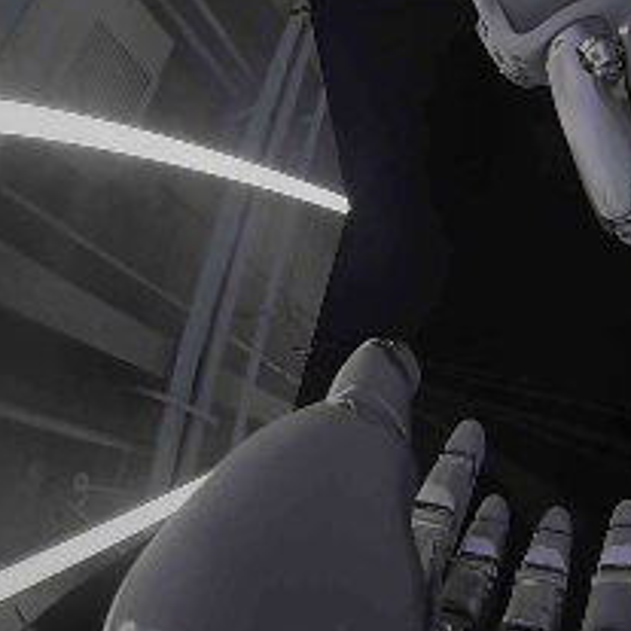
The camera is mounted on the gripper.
Q: how far behind the point at x=99, y=330, depth-wise, is the point at x=126, y=53 (centimeters)?
A: Just about 34 cm.
Q: Compare the depth of the point at x=117, y=333 and the point at x=141, y=32. Which is farther?
A: The point at x=141, y=32 lies farther out.
Q: Judging from the image, how far is the point at x=117, y=333 from the point at x=83, y=224 (centimeters)?
A: Roughly 56 cm.
Q: Work out how far the point at x=44, y=565 is from the camera's viewpoint. Answer in centimeters.
A: Its depth is about 117 cm.
Q: Calculate the distance from the point at x=99, y=330 to the point at x=141, y=32. Answer in centimeters.
A: Somewhere around 167 cm.
Q: Camera distance of the point at x=16, y=531 (centimeters)?
A: Around 194 cm.
